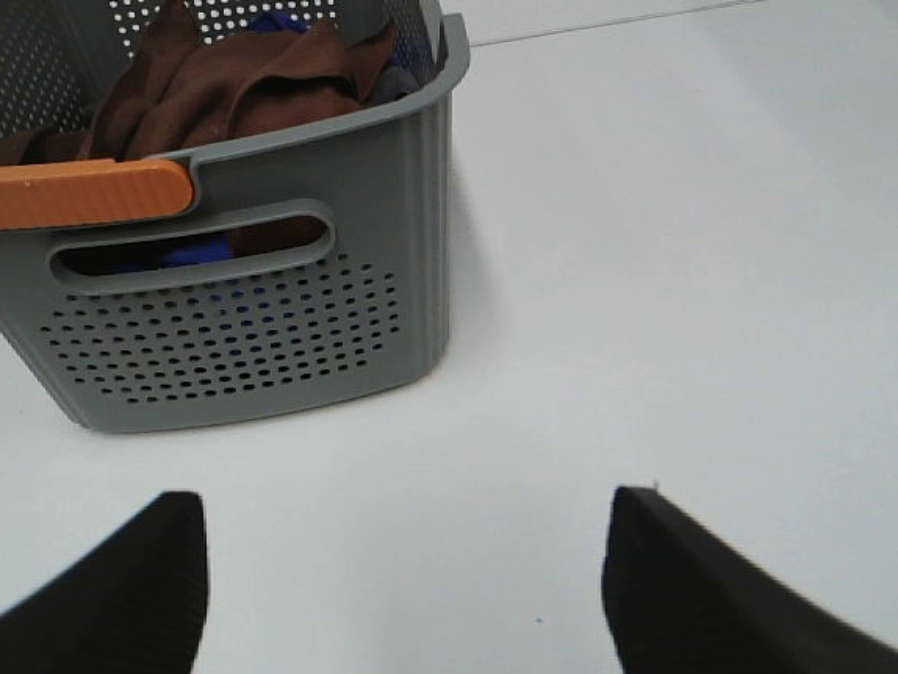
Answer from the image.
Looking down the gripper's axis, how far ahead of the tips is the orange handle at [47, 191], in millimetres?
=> about 191 mm
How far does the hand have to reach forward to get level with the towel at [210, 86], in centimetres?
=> about 33.2 cm
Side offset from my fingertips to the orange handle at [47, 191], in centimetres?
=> 13.0 cm to the left
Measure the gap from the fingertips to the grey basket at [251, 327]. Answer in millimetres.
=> about 272 mm
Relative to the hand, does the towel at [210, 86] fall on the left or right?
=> left
